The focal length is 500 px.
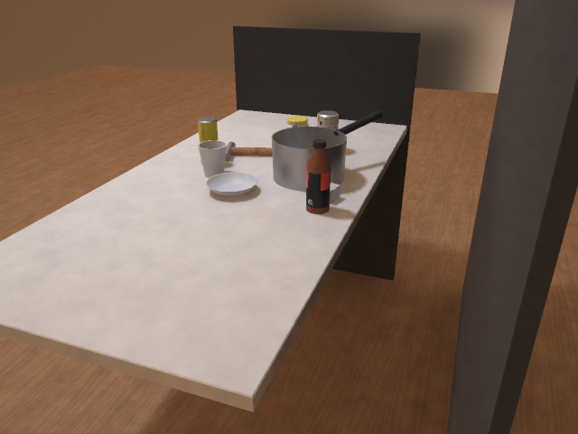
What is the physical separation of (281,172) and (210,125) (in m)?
0.262

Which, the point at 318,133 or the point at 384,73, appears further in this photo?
the point at 384,73

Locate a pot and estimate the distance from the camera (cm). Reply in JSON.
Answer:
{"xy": [297, 158], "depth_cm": 125.5}

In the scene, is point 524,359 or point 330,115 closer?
point 524,359

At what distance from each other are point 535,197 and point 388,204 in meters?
1.506

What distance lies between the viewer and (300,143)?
1432 millimetres

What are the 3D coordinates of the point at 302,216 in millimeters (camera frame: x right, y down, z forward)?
(30, -1, 1162)

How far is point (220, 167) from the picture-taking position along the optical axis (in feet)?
4.485

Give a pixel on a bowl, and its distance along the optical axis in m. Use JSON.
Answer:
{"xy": [231, 183], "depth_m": 1.326}

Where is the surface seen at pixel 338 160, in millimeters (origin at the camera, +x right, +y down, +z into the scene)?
(126, -145, 1286)

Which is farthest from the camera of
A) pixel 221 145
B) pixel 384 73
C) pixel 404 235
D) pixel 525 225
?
pixel 404 235

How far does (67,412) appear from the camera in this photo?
1496 mm

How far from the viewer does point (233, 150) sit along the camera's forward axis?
1.524 m

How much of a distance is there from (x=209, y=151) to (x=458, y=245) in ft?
4.941

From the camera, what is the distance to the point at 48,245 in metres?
1.043

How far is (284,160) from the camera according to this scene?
50.27 inches

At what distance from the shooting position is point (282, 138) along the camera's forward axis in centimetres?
139.5

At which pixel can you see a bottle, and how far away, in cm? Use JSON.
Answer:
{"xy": [318, 179], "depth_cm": 113.3}

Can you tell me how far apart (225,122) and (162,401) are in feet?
3.250

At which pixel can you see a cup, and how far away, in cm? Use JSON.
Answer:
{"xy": [212, 156], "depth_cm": 133.8}

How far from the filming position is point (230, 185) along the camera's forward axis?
51.83 inches
